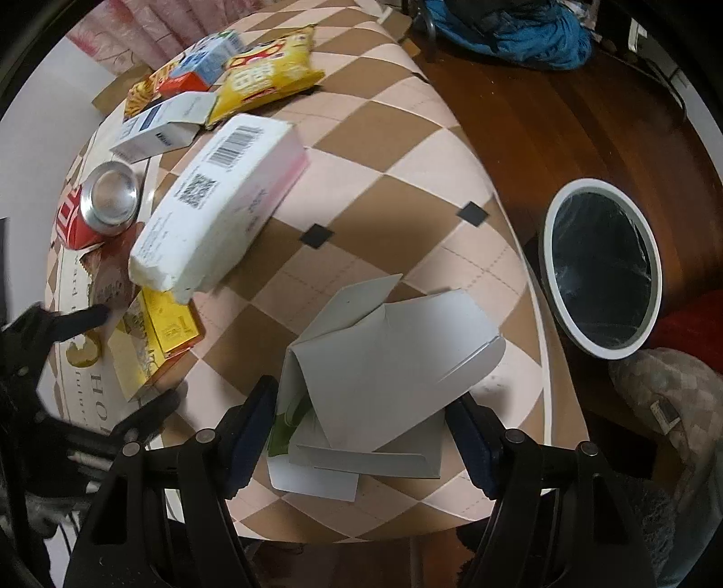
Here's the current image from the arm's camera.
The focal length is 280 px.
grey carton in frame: 1
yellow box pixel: column 153, row 339
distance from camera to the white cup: not in this picture
